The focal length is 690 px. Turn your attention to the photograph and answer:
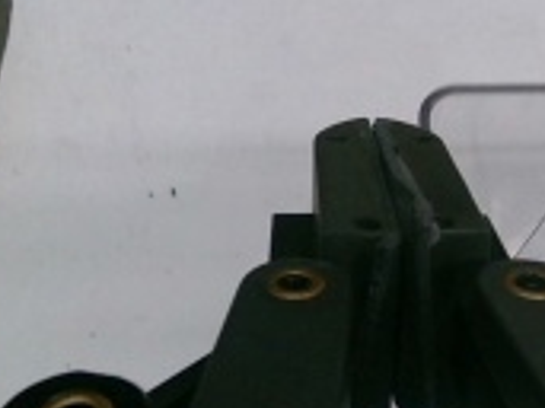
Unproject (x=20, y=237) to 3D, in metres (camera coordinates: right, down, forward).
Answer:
(-0.080, 0.010, 0.229)

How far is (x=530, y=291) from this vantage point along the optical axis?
73 mm

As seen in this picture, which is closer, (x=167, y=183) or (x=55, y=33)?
(x=167, y=183)

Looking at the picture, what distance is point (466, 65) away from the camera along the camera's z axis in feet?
0.838

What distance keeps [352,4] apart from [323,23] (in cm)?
1.5

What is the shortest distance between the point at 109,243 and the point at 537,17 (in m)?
0.183

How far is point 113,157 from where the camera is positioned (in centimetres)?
24.2

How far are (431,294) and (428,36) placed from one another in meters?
0.197

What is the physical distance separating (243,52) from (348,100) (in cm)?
4.4

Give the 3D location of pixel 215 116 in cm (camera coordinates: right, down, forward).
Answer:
(-2.0, -3.1, 24.8)

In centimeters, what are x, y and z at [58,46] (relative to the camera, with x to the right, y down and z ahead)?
(-7.9, -5.9, 26.3)

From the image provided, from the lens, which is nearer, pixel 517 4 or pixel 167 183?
pixel 167 183

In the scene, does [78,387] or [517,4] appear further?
[517,4]

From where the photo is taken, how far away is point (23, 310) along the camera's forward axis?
219mm

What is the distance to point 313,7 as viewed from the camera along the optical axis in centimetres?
26.8

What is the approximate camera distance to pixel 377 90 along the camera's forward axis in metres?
0.251

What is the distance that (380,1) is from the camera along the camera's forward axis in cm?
26.9

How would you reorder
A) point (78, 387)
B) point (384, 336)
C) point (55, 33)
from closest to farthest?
point (78, 387), point (384, 336), point (55, 33)

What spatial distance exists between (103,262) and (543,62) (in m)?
0.175

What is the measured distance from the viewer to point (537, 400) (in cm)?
6.1

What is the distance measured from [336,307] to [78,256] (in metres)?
0.169

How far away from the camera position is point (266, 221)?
230 mm

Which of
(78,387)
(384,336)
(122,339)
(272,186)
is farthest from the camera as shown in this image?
(272,186)
